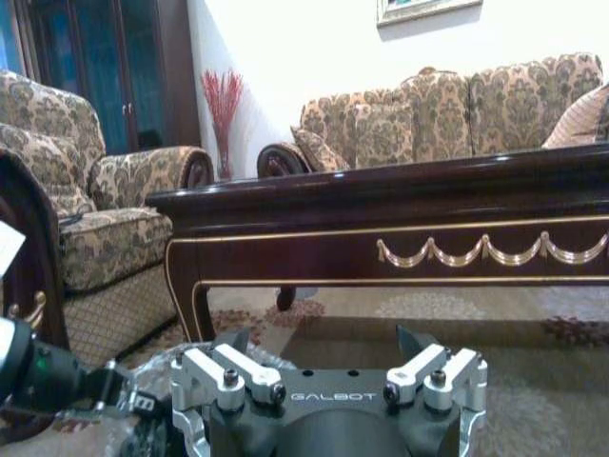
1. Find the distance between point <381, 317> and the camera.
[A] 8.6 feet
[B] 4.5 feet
[B] 4.5 feet
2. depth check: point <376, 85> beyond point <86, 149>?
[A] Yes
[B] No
[A] Yes
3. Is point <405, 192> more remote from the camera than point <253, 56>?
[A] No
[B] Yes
[A] No
